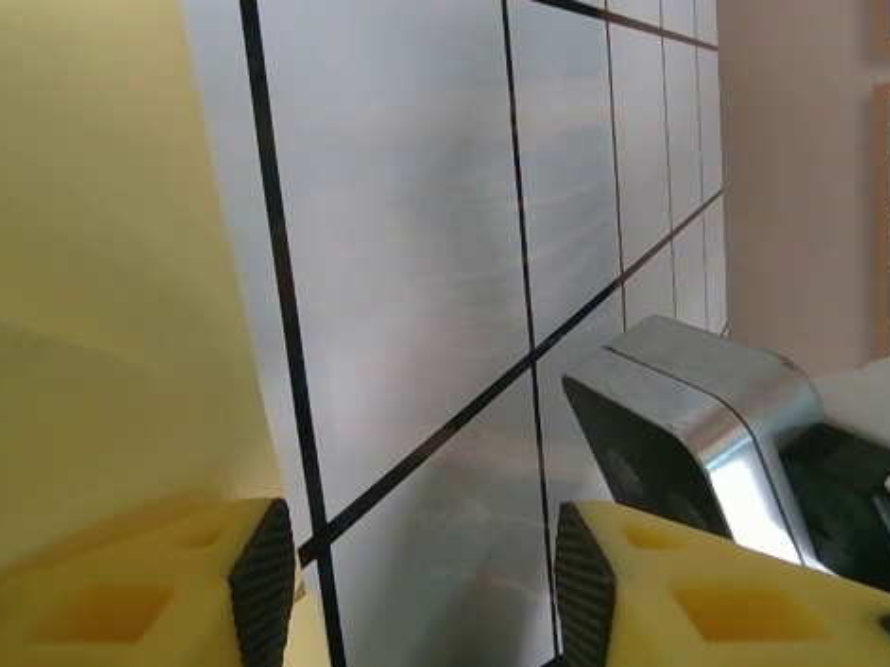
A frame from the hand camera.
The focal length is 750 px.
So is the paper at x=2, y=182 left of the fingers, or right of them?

Looks like left.

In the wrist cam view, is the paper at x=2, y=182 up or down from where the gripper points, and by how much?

Go 1.8 inches up.

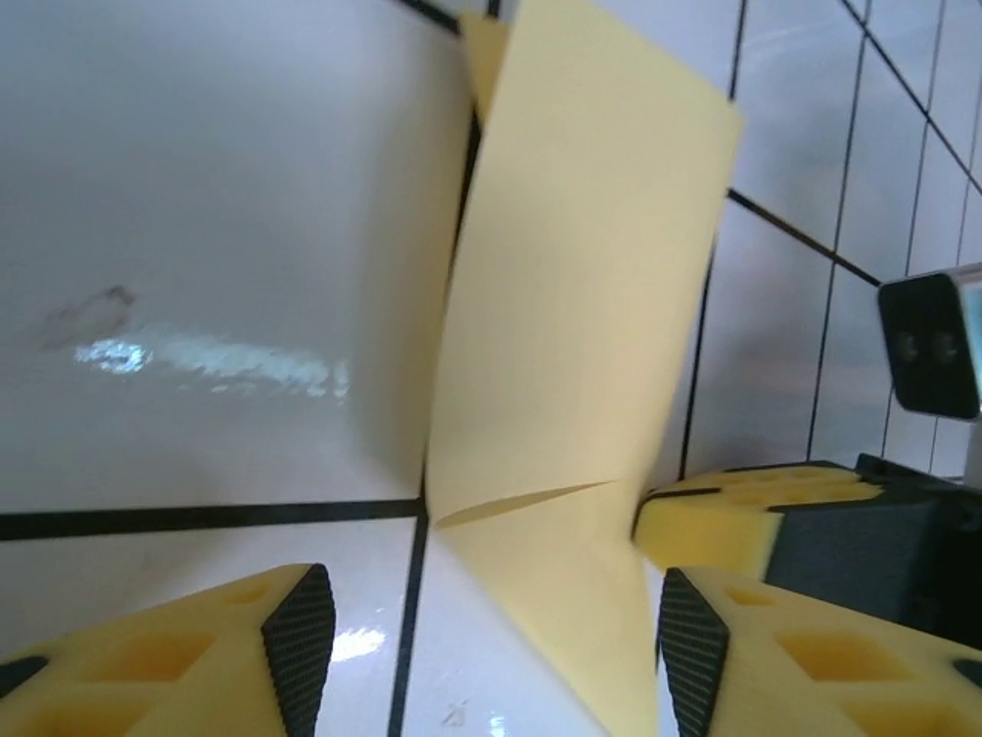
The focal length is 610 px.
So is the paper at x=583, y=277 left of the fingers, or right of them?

Looks like right.

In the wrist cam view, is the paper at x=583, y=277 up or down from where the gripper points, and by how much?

Go 1.1 inches up.

